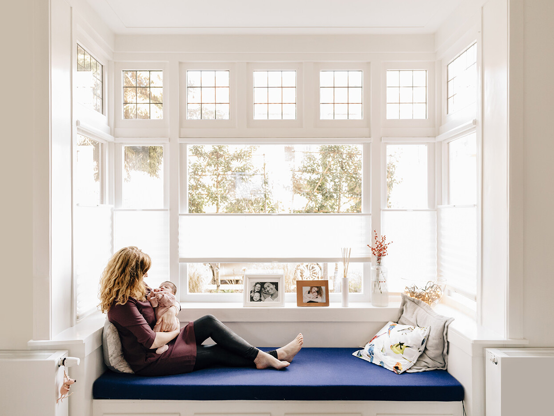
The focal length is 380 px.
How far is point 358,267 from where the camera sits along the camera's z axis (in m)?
3.08

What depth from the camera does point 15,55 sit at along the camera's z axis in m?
2.00

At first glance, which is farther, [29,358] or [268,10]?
[268,10]

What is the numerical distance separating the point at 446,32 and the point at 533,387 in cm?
235

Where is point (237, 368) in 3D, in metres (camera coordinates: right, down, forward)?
(-0.26, 1.04, 2.46)

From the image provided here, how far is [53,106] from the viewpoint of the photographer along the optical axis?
2047 millimetres

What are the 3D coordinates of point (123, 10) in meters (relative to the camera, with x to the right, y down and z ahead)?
(-1.06, -1.36, 2.62)

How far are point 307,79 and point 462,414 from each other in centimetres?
249

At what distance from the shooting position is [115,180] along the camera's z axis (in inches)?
119

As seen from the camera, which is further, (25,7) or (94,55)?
(94,55)

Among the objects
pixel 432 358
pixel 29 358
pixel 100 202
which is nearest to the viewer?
pixel 29 358

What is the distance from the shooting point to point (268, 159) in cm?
308

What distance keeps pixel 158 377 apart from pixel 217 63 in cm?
233

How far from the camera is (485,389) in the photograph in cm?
210

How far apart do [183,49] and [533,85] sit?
7.76 ft

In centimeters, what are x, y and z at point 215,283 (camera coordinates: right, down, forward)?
(-49, 61, 307)

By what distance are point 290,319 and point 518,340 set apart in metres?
1.42

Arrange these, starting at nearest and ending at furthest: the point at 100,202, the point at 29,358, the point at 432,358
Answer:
the point at 29,358
the point at 432,358
the point at 100,202

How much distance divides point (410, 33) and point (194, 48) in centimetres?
169

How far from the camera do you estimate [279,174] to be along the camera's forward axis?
3086mm

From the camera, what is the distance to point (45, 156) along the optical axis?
6.58ft

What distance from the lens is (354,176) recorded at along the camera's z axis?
10.2ft

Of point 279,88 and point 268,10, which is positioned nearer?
point 268,10
